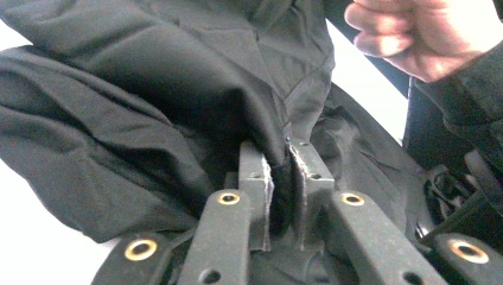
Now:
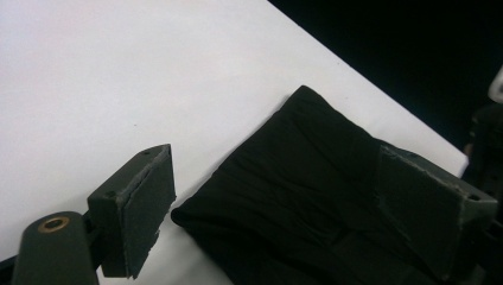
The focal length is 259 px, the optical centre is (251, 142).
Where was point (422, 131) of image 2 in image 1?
[360, 61]
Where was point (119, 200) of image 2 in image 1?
on the gripper
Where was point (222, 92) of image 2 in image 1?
out of view
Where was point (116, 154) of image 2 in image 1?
out of view
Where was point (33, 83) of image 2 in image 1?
out of view
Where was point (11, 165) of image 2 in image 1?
out of view
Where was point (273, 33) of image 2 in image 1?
out of view
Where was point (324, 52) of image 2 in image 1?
out of view
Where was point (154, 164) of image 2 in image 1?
on the gripper
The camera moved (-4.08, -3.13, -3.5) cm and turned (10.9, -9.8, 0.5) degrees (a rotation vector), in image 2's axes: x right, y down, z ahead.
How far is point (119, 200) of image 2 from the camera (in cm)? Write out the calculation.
Match in image 1: it moves with the camera, so can't triangulate
Estimated depth ~ 5.6 cm
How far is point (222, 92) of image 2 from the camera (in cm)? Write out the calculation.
Match in image 1: out of view, so can't triangulate
Estimated depth ~ 22.7 cm
